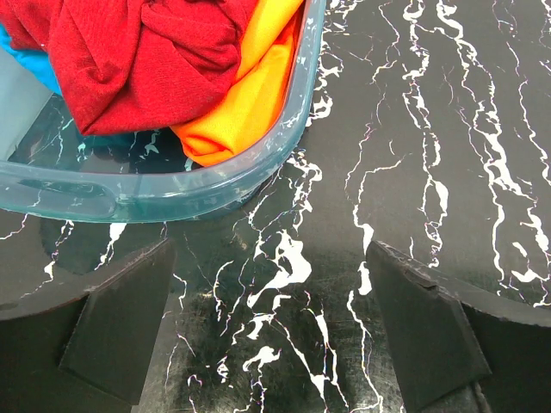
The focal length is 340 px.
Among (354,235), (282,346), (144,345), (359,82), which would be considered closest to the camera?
(144,345)

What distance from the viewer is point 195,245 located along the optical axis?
0.23 meters

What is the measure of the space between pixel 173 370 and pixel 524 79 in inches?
15.72

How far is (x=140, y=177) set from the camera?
0.525 feet

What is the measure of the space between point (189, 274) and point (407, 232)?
156mm

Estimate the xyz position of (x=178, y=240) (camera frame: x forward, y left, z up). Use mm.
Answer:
(236, 69, -22)

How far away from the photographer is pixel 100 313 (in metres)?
0.08

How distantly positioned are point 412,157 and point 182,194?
200mm

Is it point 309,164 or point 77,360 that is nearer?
point 77,360

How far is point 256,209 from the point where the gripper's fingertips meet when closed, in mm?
103

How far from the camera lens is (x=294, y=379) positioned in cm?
19.4

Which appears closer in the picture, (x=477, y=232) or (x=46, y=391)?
(x=46, y=391)

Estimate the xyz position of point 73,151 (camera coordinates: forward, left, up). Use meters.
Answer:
(0.271, 0.166, 0.047)

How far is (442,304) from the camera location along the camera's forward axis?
0.271 feet

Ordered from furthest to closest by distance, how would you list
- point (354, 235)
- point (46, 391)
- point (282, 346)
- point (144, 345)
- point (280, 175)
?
point (280, 175) > point (354, 235) > point (282, 346) > point (144, 345) > point (46, 391)

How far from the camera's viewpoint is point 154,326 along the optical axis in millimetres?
103

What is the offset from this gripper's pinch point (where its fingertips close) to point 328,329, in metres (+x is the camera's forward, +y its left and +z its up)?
(0.059, -0.034, -0.055)

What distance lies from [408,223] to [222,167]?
15.1 centimetres

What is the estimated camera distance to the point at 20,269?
0.735ft

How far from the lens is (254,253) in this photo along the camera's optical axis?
23.2 cm

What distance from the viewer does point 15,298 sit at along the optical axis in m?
0.21

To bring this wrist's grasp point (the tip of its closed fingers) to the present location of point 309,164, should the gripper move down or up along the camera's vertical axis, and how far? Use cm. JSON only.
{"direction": "up", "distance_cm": 5.5}

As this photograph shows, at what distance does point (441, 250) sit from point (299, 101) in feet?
0.47

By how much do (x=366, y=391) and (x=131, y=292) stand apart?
0.16m

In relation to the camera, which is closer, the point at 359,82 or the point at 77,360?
the point at 77,360

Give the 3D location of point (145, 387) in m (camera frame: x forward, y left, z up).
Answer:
(0.098, 0.038, -0.052)

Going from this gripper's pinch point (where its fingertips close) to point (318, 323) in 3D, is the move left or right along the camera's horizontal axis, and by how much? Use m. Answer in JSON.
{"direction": "right", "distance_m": 0.028}
